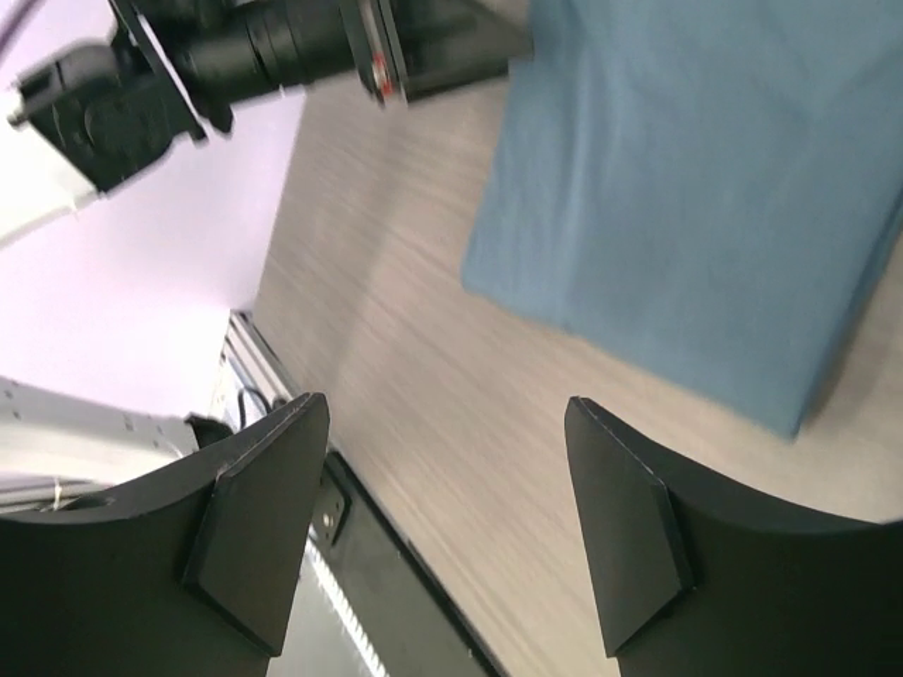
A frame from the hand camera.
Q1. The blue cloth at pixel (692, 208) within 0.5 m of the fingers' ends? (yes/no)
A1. Yes.

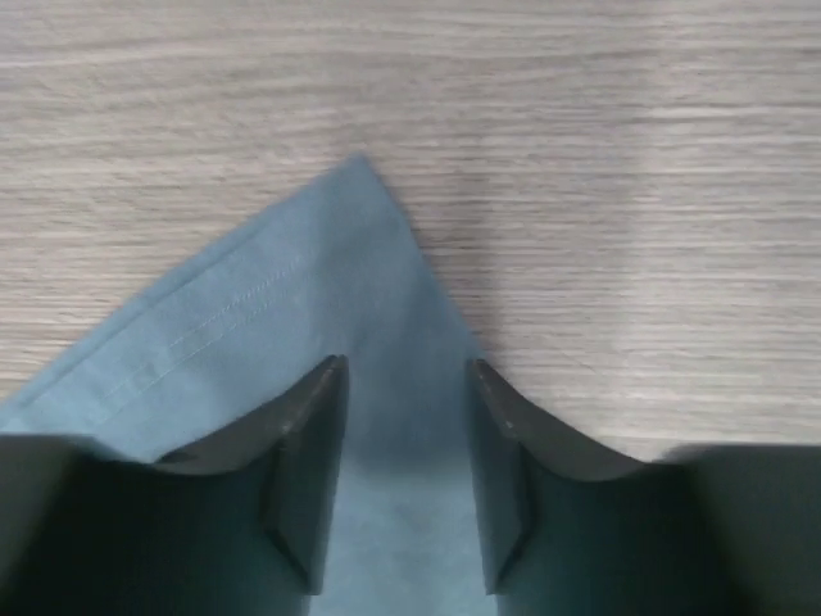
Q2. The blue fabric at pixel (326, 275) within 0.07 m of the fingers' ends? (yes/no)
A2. Yes.

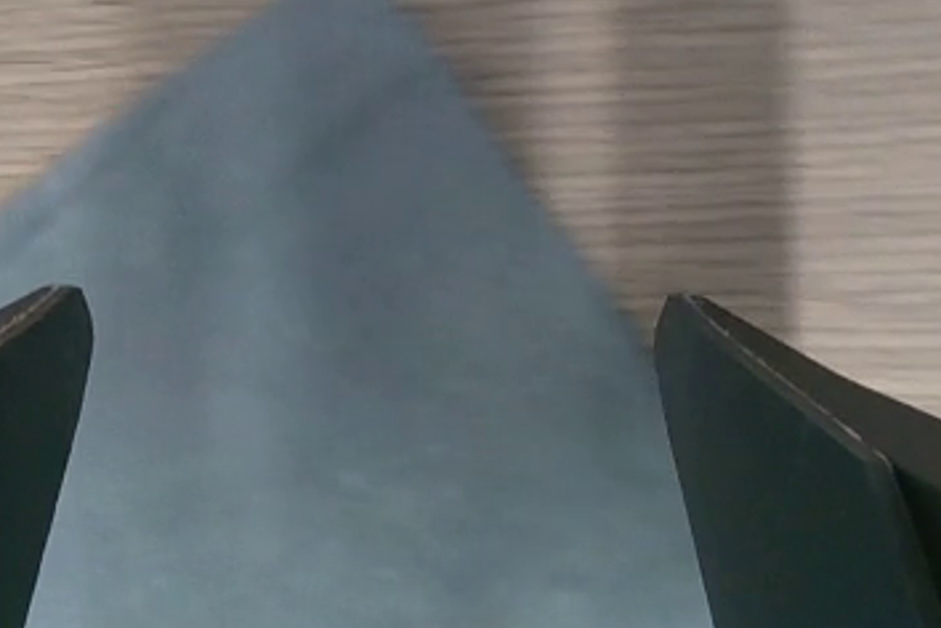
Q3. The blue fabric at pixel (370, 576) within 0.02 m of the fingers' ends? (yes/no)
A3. No.

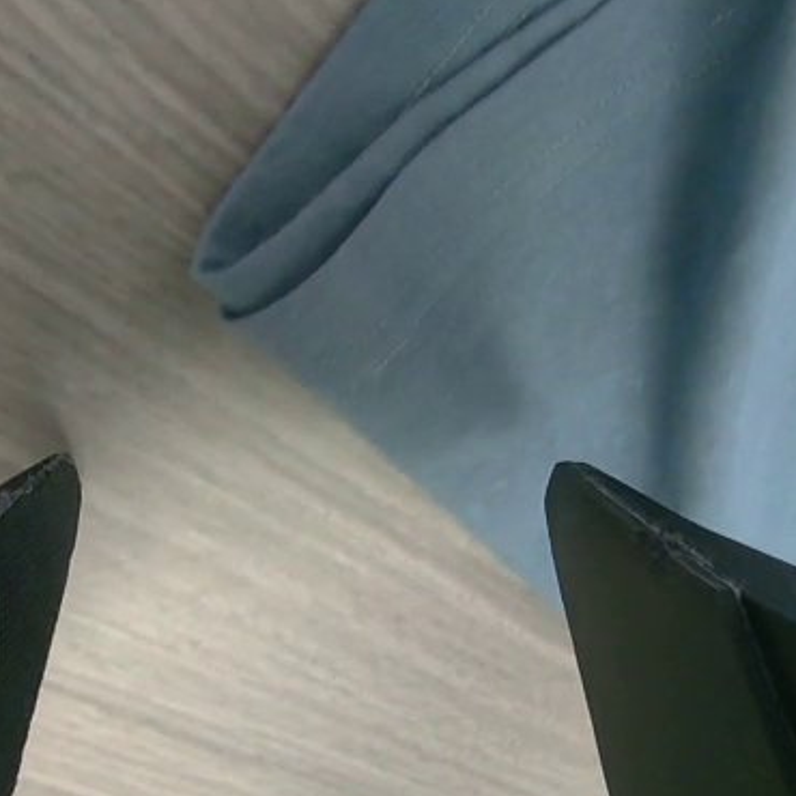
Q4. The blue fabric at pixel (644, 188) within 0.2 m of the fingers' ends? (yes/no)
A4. Yes.

